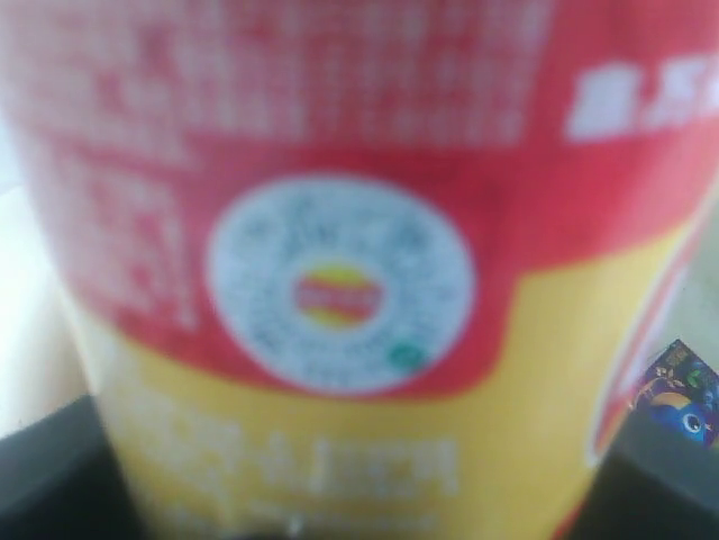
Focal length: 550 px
Input: Range to the surface at 41,333 (cm)?
Output: 19.7 cm
Input: What's the depth of the surface at 699,294 in this frame (cm)?
Output: 32.5 cm
Input: Relative to the camera, is the surface at 671,401 nearer than the surface at 98,498?
Output: nope
Input: Tell me how far into the scene the surface at 665,496 sits, measured from the camera. I need it in cm.
Output: 5.7 cm
Input: At what distance from the camera does the surface at 646,443 appear (cm)?
Output: 7.1 cm
Input: Depth to the surface at 583,475, please. I need it in cm.
Output: 6.4 cm
Input: Find the distance between the surface at 41,333 and the surface at 646,443. I need it in cm.
Output: 19.5 cm
